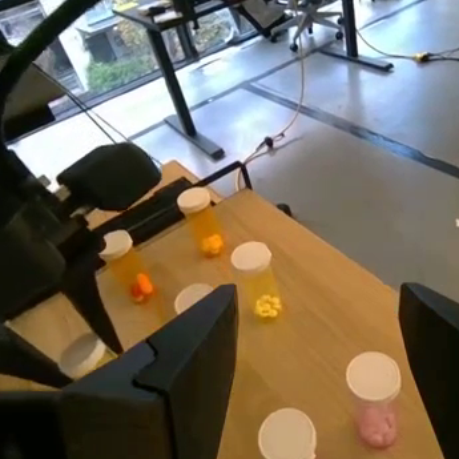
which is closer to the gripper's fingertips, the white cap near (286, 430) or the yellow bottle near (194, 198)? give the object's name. The white cap
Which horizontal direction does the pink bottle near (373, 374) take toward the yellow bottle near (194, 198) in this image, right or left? Left
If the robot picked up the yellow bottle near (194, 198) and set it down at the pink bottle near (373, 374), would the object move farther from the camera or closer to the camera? Closer
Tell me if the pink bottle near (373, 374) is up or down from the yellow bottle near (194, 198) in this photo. Down
